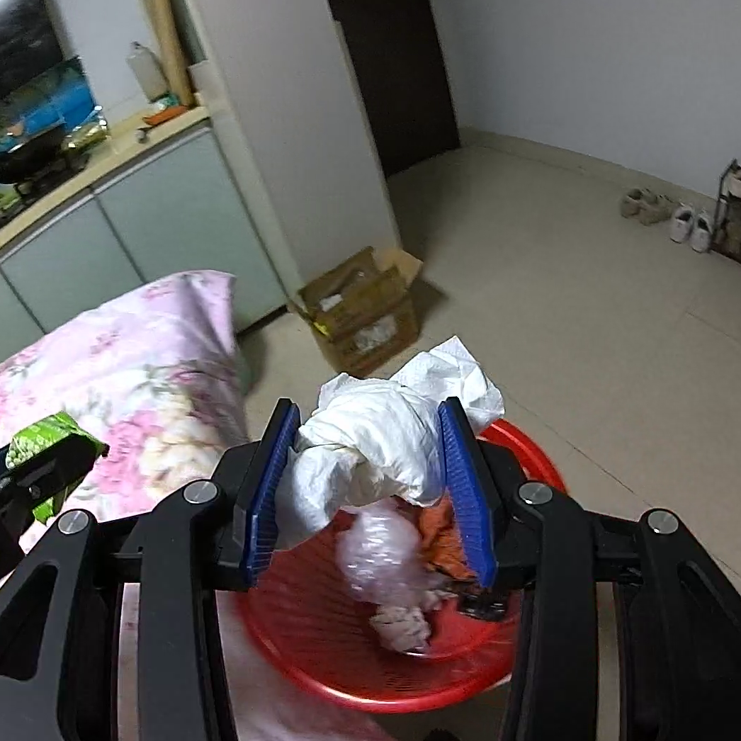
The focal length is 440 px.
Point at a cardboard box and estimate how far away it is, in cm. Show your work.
Position in the image: (358, 311)
Opposite edges: (317, 341), (414, 279)
Apparent span = sqrt((414 - 317)**2 + (341 - 279)**2) = 115 px
Actual span ~ 30.9 cm
Distance from the camera = focal length * actual span / apparent span = 440 * 30.9 / 115 = 118.2 cm
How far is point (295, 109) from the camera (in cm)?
95.4
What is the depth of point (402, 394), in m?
0.117
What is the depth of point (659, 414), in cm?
86.4
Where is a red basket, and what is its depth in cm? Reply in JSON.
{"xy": [303, 618], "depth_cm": 24.1}
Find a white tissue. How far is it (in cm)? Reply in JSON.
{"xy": [366, 445], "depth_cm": 10.2}
